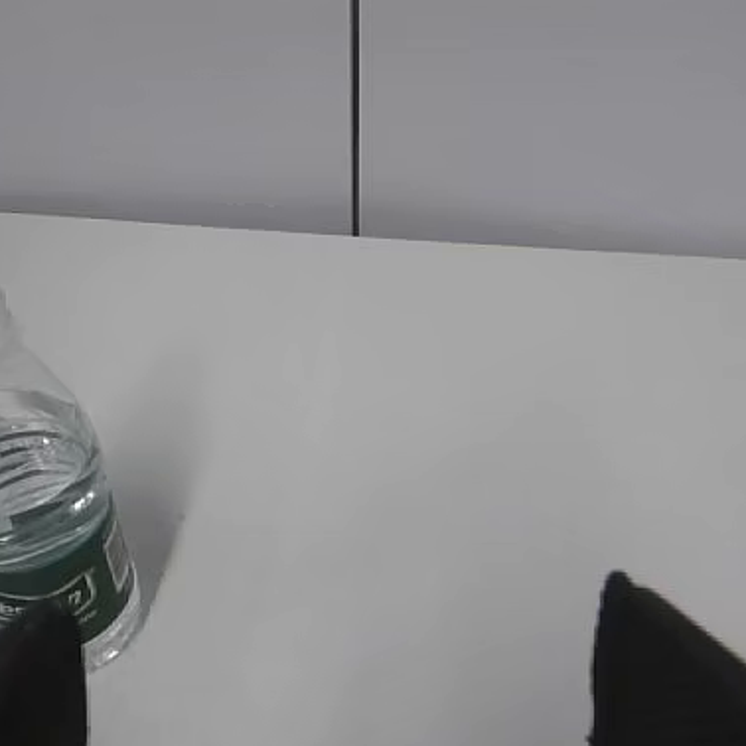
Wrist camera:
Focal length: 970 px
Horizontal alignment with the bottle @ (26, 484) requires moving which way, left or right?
left
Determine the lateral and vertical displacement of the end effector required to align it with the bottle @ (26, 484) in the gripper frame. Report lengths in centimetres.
9.9 centimetres to the left, then 7.2 centimetres down
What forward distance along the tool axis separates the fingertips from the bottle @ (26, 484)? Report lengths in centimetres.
18.6 centimetres
